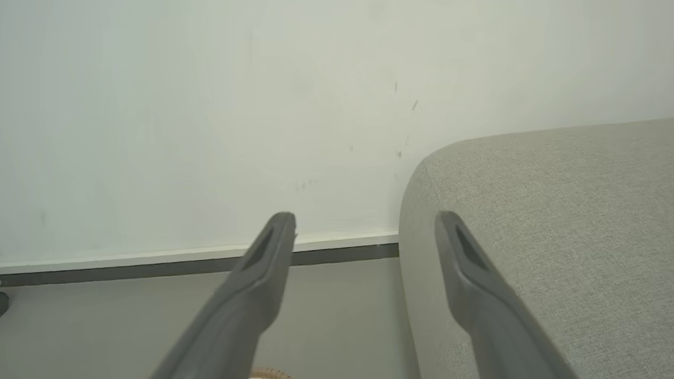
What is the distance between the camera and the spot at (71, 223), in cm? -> 79.3 cm.
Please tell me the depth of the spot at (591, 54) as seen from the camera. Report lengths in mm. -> 564 mm.
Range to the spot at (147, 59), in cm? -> 62.8 cm.
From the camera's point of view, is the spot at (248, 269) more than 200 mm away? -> Nope.
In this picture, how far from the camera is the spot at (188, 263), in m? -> 0.826 m.
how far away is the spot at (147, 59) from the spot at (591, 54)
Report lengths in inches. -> 29.6 in.
